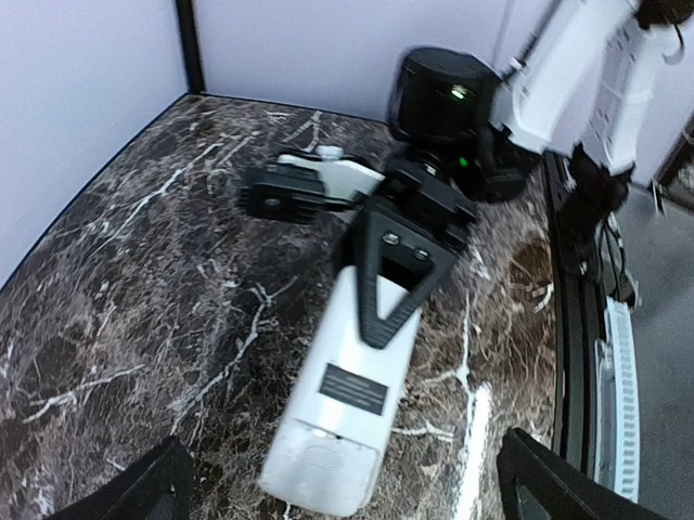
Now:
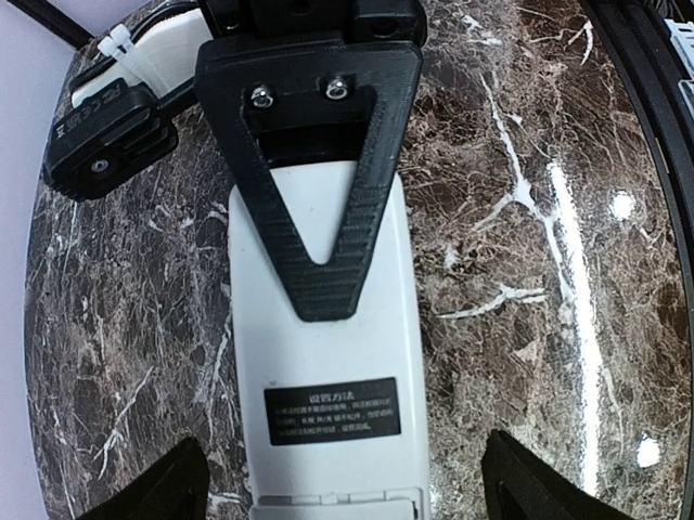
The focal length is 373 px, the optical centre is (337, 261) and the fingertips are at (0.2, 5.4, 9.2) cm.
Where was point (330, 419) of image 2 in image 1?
[351, 392]
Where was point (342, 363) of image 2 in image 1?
[368, 369]
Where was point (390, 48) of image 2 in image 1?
[448, 251]
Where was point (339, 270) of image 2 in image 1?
[388, 326]
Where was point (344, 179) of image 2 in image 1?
[400, 294]
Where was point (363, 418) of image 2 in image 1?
[367, 399]
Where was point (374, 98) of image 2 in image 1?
[431, 267]
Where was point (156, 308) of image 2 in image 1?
[173, 326]
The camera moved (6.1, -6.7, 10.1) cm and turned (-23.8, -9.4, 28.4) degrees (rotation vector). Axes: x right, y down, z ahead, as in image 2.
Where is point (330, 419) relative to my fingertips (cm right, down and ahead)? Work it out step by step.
Same point in image 1: (351, 392)
Lens distortion: small
Corrected for the turn = (351, 392) rotated by (23.8, 9.4, -28.4) degrees = (432, 202)
Disparity in y = 202 - 419 = -217 px
Pixels from centre = 202 - 261 = -59 px
Depth = (focal length · move down - pixels from centre · move ahead) / disparity = (373 · (-6.7) - (-59) · 10.1) / (-217) = (-2499.1 - (-595.9)) / (-217) = -1903.2 / (-217) = 8.8 cm
Right of the camera ≈ -0.2 cm
Down from the camera ≈ 4.0 cm
From the fingertips = (right, down, depth) - fingertips = (-0.2, 4.0, 8.8) - (0.2, 5.4, 9.2) = (-0.4, -1.4, -0.4) cm
Would closing now pinch that exact spot? maybe
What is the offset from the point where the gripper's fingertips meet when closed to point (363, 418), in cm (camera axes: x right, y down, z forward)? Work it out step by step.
Same point in image 1: (367, 399)
Lens distortion: small
Corrected for the turn = (367, 399) rotated by (23.8, 9.4, -28.4) degrees = (449, 201)
Disparity in y = 201 - 418 = -217 px
Pixels from centre = 201 - 261 = -60 px
Depth = (focal length · move down - pixels from centre · move ahead) / disparity = (373 · (-6.7) - (-60) · 10.1) / (-217) = (-2499.1 - (-606)) / (-217) = -1893.1 / (-217) = 8.7 cm
Right of the camera ≈ 0.6 cm
Down from the camera ≈ 3.9 cm
From the fingertips = (right, down, depth) - fingertips = (0.6, 3.9, 8.7) - (0.2, 5.4, 9.2) = (0.4, -1.5, -0.5) cm
Would closing now pinch that exact spot? maybe
